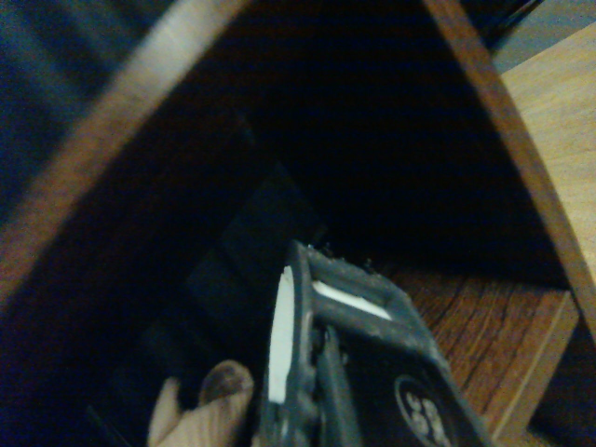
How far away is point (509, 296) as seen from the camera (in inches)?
4.88

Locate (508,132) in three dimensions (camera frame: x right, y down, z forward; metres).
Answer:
(0.077, -0.024, 0.093)

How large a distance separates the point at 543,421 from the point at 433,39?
8.81 inches

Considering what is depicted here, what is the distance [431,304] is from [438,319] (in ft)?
0.040

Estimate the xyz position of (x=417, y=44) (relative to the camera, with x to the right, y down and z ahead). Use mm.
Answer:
(46, -53, 92)

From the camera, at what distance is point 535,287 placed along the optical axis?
0.389ft

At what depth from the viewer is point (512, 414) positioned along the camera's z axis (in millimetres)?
95

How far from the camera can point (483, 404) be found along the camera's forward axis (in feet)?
0.336

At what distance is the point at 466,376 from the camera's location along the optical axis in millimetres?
115

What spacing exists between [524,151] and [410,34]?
56 millimetres

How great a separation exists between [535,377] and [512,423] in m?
0.018

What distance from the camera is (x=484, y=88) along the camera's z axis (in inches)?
3.52

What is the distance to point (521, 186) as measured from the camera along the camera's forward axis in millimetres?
97

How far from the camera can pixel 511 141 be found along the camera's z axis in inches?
3.66
